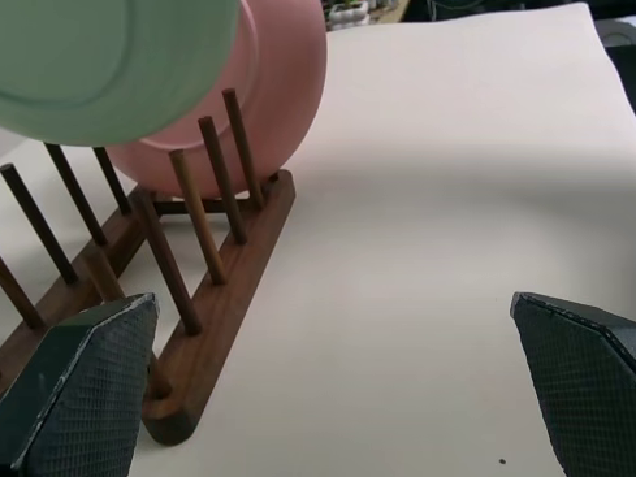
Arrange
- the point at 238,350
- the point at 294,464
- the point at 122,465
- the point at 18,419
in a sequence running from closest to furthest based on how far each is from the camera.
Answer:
the point at 18,419 → the point at 122,465 → the point at 294,464 → the point at 238,350

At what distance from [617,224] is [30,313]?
0.328 meters

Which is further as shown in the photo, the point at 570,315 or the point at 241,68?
the point at 241,68

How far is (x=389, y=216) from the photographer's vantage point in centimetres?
33.6

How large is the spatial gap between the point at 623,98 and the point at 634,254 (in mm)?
207

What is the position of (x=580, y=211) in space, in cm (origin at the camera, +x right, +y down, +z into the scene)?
(15.5, -1.6, 31.2)

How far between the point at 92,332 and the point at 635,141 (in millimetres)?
398

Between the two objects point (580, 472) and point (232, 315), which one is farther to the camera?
point (232, 315)

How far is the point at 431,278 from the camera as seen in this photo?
281 millimetres

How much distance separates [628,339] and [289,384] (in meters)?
0.181

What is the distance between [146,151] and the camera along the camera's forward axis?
1.120ft

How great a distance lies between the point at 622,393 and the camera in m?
0.070

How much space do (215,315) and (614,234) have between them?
22.1 cm

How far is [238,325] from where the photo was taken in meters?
0.271

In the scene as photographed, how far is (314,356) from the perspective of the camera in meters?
0.248

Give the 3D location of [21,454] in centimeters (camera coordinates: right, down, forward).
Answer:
(-3.3, 2.4, 5.3)

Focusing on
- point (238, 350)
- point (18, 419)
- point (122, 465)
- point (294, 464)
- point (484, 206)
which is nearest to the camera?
point (18, 419)

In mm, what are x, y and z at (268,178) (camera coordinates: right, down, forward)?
(-34, -41, 359)

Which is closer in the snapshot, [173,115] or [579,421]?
[579,421]

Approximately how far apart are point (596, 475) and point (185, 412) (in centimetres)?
17.5

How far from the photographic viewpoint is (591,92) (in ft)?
1.452

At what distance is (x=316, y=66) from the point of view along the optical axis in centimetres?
31.7

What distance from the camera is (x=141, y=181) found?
358 mm
